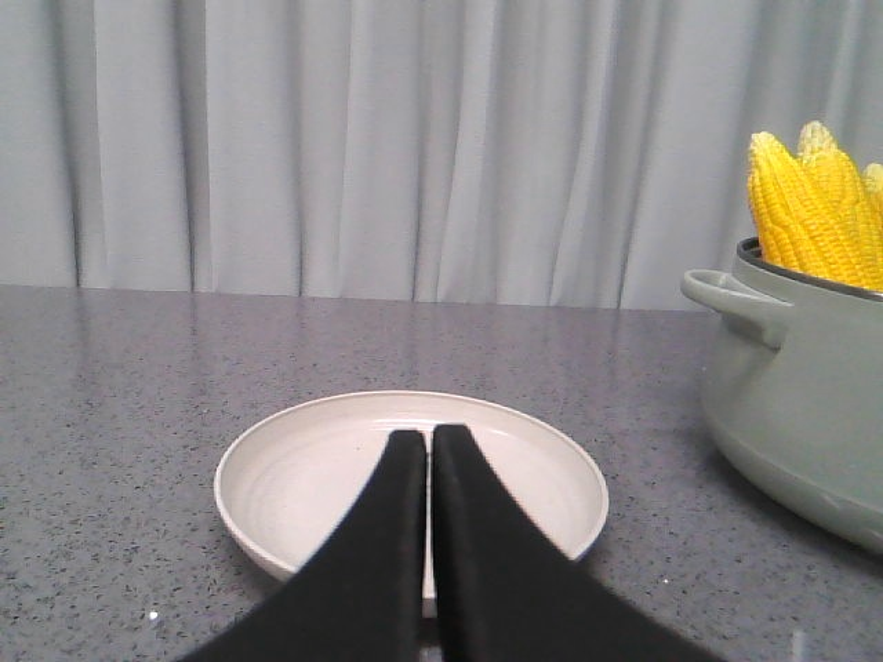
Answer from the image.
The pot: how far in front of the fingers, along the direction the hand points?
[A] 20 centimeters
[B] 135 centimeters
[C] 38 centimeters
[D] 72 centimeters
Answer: A
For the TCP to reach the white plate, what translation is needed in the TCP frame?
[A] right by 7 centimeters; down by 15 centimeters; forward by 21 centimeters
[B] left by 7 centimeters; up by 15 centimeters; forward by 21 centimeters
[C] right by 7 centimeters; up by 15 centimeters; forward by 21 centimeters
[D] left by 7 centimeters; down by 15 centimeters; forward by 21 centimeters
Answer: D
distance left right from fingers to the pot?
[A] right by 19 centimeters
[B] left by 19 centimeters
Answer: A
